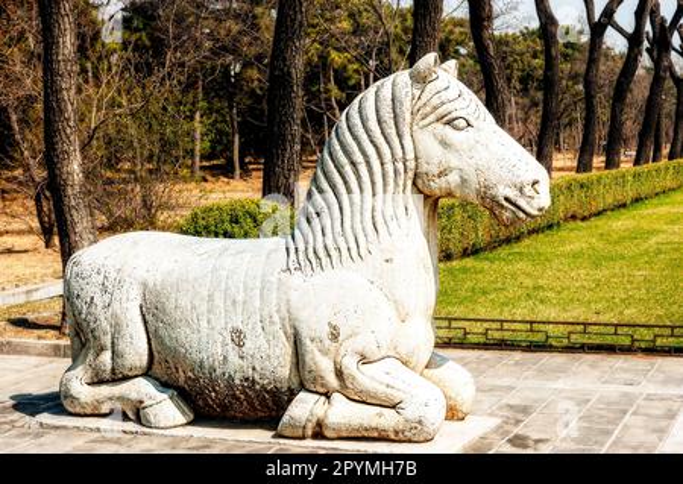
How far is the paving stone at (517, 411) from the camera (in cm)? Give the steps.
Opposite edges: (494, 410), (534, 412)
Actual size ≈ 28.7 cm
Size in pixels = √((534 − 494)² + (412 − 410)²) = 40 px
Focal length ≈ 1000 px
Depth = focal length × actual size / size in pixels = 1000 × 28.7 / 40 = 717.5 cm
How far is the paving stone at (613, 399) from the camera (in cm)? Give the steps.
Opposite edges: (593, 396), (640, 398)
Actual size ≈ 35.4 cm
Size in pixels = √((640 − 593)² + (398 − 396)²) = 47 px
Depth = focal length × actual size / size in pixels = 1000 × 35.4 / 47 = 753.2 cm
